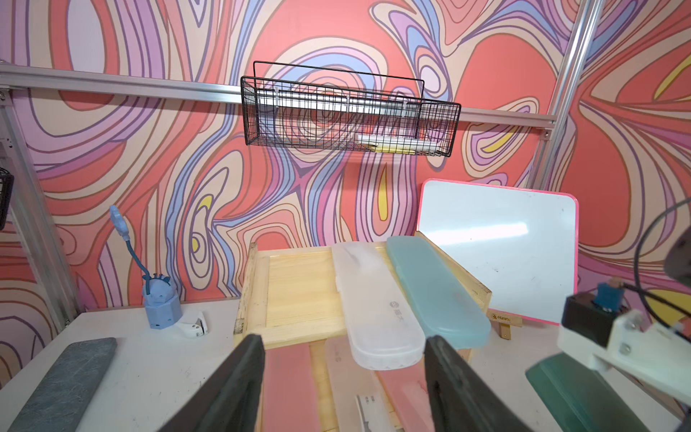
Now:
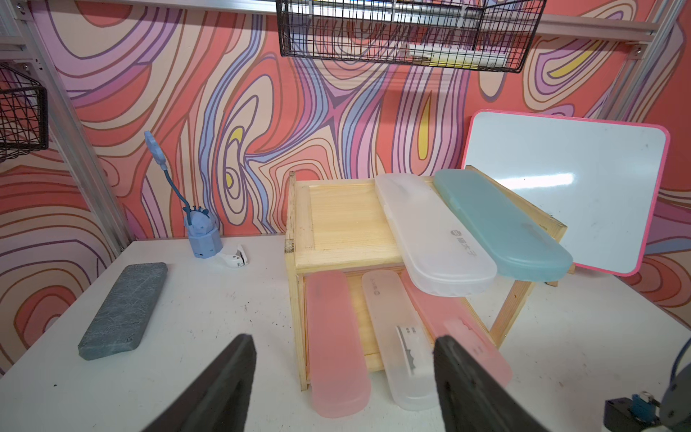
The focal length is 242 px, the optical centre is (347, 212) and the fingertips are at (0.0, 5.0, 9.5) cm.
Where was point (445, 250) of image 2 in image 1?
[382, 324]
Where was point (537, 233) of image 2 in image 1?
[465, 301]
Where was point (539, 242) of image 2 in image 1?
[465, 310]
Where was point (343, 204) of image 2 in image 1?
[300, 275]
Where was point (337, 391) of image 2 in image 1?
out of view
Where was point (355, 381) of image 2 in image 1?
out of view
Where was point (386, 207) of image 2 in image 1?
[338, 278]
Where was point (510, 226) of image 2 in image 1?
[442, 294]
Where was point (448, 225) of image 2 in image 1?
[389, 296]
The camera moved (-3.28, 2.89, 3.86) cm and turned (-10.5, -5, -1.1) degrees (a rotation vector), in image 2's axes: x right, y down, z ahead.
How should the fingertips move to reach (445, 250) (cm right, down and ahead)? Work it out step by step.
In image 1: (382, 324)
Lens distortion: small
Corrected for the turn = (382, 324) rotated by (10.5, 5, 1.1) degrees = (399, 276)
Parallax in x = 399 - 445 = -46 px
Pixels from centre = 399 - 347 = 52 px
Depth = (focal length * move right - pixels from centre * move ahead) / parallax = (242 * (-3.28) - 52 * 3.86) / (-46) = (-793.76 - 200.72) / (-46) = -994.48 / (-46) = 21.6 cm
Right of the camera: about 8.8 cm
Down from the camera: about 3.2 cm
From the fingertips = (right, down, depth) - fingertips = (8.8, 3.2, 21.6) - (0.0, 5.0, 9.5) = (8.8, -1.8, 12.1) cm
Between the fingers? no
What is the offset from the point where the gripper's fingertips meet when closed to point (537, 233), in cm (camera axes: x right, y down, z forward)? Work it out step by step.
In image 1: (465, 301)
Lens distortion: small
Corrected for the turn = (465, 301) rotated by (10.5, 5, 1.1) degrees = (484, 259)
Parallax in x = 484 - 537 = -53 px
Pixels from centre = 484 - 347 = 137 px
Depth = (focal length * move right - pixels from centre * move ahead) / parallax = (242 * (-3.28) - 137 * 3.86) / (-53) = (-793.76 - 528.82) / (-53) = -1322.58 / (-53) = 25.0 cm
Right of the camera: about 19.7 cm
Down from the camera: about 2.0 cm
From the fingertips = (right, down, depth) - fingertips = (19.7, 2.0, 25.0) - (0.0, 5.0, 9.5) = (19.7, -3.0, 15.5) cm
Between the fingers? no
